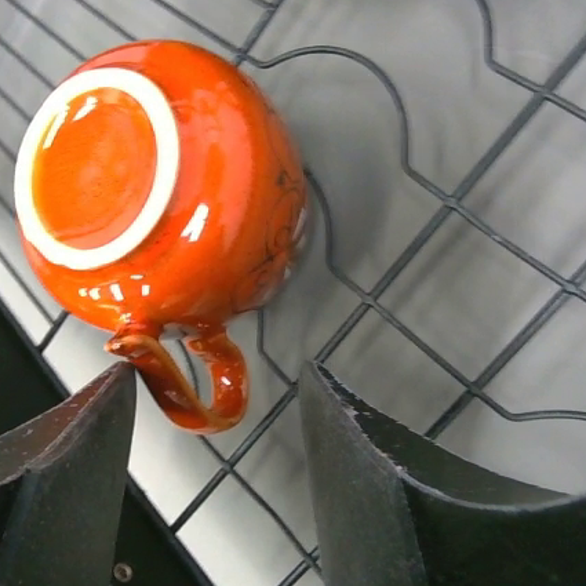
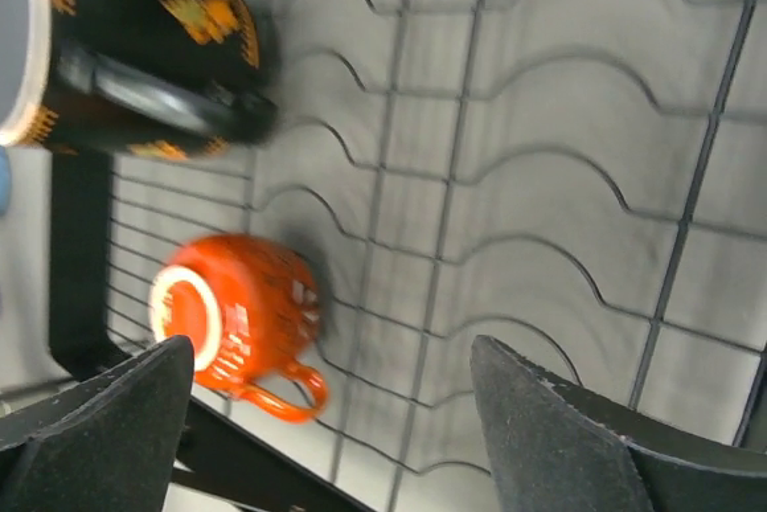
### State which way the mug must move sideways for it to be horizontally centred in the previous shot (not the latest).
right

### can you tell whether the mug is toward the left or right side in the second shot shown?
left

